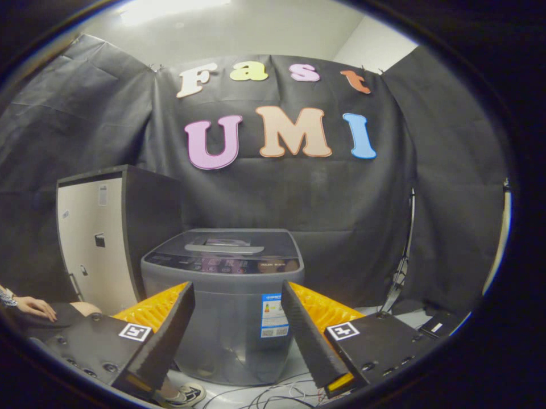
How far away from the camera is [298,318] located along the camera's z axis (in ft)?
0.315

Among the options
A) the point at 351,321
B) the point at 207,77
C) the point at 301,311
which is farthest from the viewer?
the point at 207,77

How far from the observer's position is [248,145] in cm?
78.4

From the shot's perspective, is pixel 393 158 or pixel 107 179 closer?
pixel 107 179

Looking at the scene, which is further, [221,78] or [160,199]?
[221,78]

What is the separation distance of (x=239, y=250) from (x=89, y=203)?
1.295ft

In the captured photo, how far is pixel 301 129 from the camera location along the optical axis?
791 millimetres

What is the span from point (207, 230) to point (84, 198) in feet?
1.372

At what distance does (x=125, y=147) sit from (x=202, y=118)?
426mm

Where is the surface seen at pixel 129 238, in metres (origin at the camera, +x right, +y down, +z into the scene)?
(-0.298, 0.082, 0.302)

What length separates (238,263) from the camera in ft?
1.169

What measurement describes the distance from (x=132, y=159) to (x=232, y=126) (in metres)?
0.547

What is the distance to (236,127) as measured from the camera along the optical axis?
0.784m

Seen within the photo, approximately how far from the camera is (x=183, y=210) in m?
0.791

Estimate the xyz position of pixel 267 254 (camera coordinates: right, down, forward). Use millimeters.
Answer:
(-11, 128, 402)

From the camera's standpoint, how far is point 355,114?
0.824 metres

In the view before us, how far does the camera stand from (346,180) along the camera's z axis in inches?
31.76
